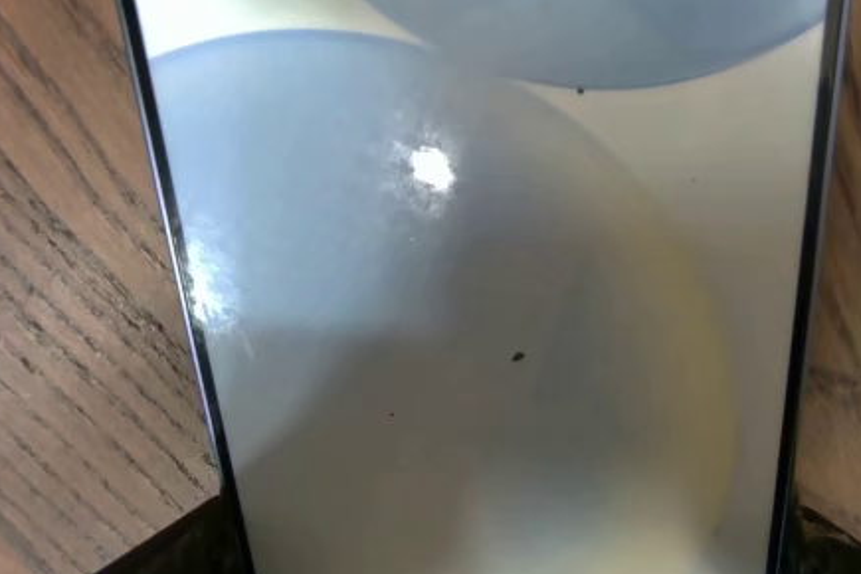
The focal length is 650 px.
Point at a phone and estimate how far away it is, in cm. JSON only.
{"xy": [491, 141], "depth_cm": 6.8}
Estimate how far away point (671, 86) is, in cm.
6.7
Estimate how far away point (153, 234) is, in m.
0.086
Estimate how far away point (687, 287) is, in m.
0.073
